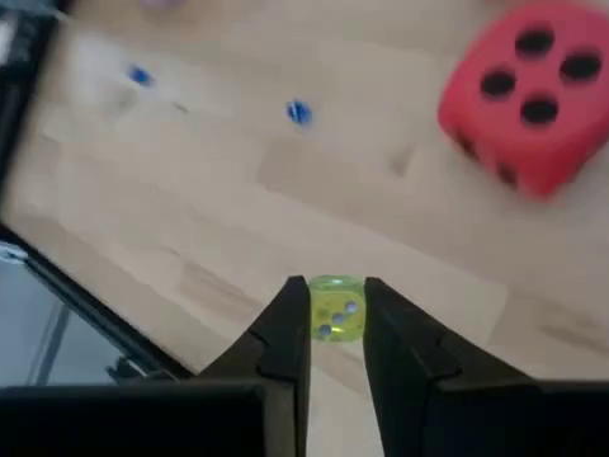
<question>The surface at (x=312, y=62) is further than the surface at (x=473, y=227) by how much (centimeters)? Number only.</question>
<answer>7.6</answer>
<question>Calculate the distance from the surface at (x=287, y=257) to the surface at (x=473, y=227). Measure in centimeters. Number only.</question>
<answer>14.9</answer>
<question>is the surface at (x=287, y=257) more distant from the lens than the surface at (x=22, y=53)</question>
<answer>No</answer>
